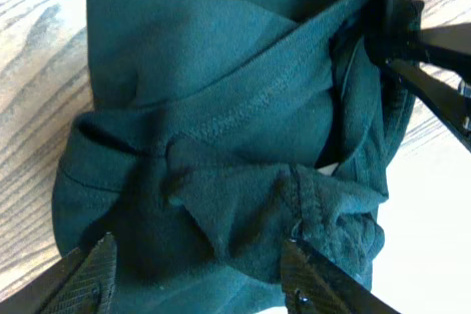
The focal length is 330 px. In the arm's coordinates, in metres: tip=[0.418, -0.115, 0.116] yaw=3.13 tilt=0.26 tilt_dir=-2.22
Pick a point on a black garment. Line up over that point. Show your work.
Black garment: at (244, 94)
Spot straight below the gripper: (175, 157)
Offset right in the picture ≈ 0.041 m
Offset up in the picture ≈ 0.032 m
Picture right, in the arm's axes = (cos(yaw), sin(yaw)) = (cos(3.13), sin(3.13)) = (-1.000, 0.012)
Picture up, in the arm's axes = (-sin(yaw), cos(yaw)) = (-0.012, -1.000)
Move = offset right × picture right + offset up × picture up = 0.041 × (-1.000, 0.012) + 0.032 × (-0.012, -1.000) = (-0.041, -0.032) m
New position = tip + move = (0.418, -0.115) + (-0.041, -0.032) = (0.377, -0.147) m
Distance to move = √((-0.041)² + (-0.032)²) = 0.052 m
Already lined up (within 0.02 m)? 0.052 ≥ 0.02, so no
